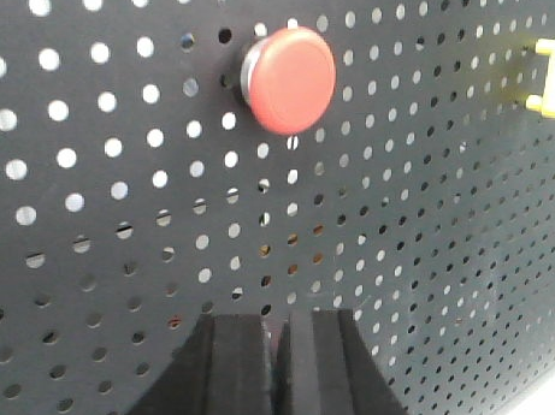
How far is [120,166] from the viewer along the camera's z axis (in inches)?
8.35

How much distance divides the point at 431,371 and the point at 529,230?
4.76 inches

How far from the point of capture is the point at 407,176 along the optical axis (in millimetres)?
316

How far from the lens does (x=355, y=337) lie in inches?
3.88

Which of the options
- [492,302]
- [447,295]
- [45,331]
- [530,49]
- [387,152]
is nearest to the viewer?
[45,331]

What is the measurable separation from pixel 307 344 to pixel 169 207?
144mm

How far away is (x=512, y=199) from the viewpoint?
15.43 inches

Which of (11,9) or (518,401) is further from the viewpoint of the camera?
(518,401)

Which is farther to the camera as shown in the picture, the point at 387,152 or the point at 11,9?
the point at 387,152

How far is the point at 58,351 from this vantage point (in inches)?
8.67

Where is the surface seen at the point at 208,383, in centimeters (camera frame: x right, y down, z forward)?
(-1.0, 2.5, 8.5)

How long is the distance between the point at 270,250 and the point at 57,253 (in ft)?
0.321

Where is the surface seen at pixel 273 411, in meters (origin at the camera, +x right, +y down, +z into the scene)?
(0.000, 0.028, 0.081)

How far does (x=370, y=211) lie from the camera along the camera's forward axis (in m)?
0.307

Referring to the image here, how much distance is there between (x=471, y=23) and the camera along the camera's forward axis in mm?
309

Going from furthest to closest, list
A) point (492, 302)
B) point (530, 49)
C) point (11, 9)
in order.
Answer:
point (492, 302), point (530, 49), point (11, 9)

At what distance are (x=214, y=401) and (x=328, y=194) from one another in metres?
0.207

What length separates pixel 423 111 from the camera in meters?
0.307

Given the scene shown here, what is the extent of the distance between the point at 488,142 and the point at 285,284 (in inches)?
6.25

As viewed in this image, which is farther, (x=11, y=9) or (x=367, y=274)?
(x=367, y=274)

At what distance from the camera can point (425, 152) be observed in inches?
12.56

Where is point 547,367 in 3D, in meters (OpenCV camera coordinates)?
(0.234, 0.139, 0.521)

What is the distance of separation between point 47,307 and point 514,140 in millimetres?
290
